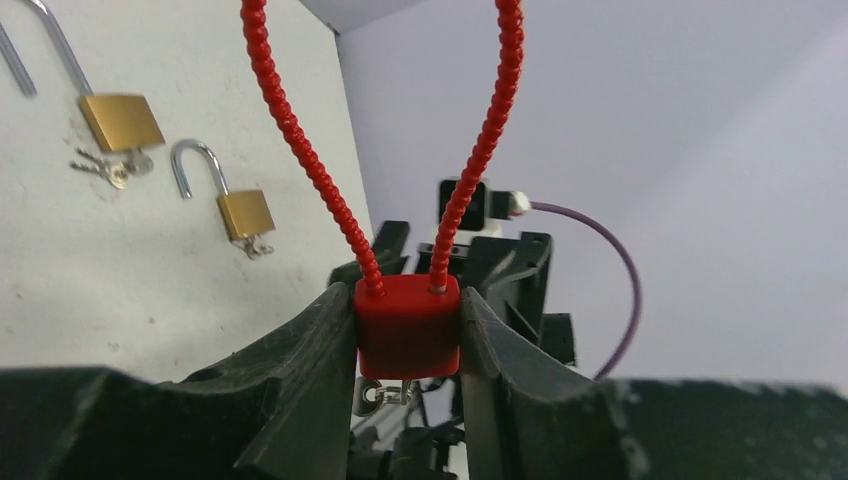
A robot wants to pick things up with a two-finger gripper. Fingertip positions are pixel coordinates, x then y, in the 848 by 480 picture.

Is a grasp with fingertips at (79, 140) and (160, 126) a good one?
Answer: Yes

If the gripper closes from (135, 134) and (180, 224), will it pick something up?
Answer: No

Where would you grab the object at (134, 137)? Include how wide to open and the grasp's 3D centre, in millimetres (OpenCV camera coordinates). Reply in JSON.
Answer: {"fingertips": [[89, 83], [156, 180]], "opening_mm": 89, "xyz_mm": [-256, -95, 369]}

